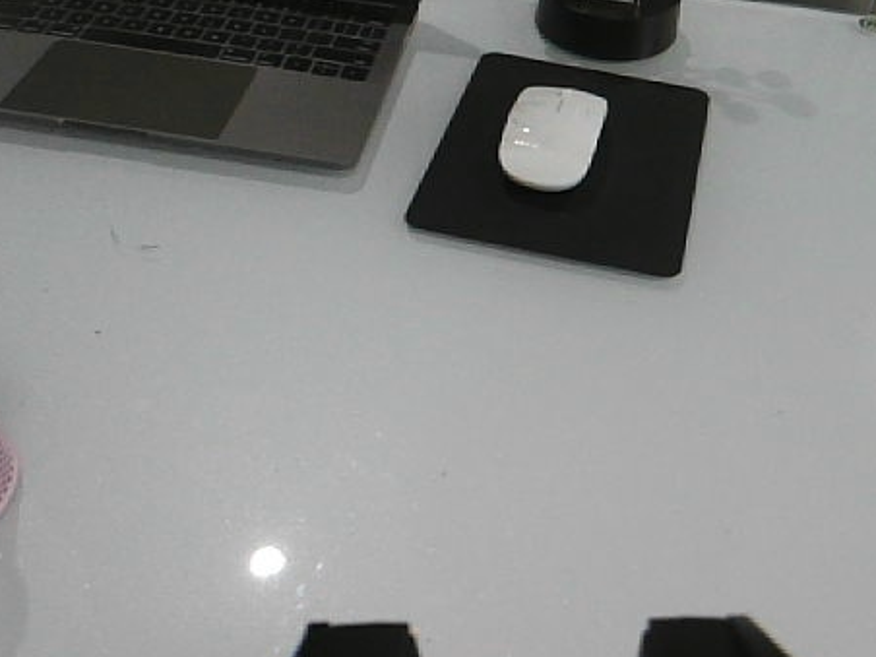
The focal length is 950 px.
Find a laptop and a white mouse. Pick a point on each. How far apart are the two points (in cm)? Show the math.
Laptop: at (262, 74), depth ≈ 62.9 cm
White mouse: at (549, 136), depth ≈ 58.7 cm
Gap across the image ≈ 19.4 cm
Depth gap = 62.9 - 58.7 = 4.2 cm
Distance = √(gap across the image² + depth gap²) = √(19.4² + 4.2²) = 19.8 cm
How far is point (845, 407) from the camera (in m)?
0.490
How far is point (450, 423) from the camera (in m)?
0.463
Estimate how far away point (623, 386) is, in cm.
48.7
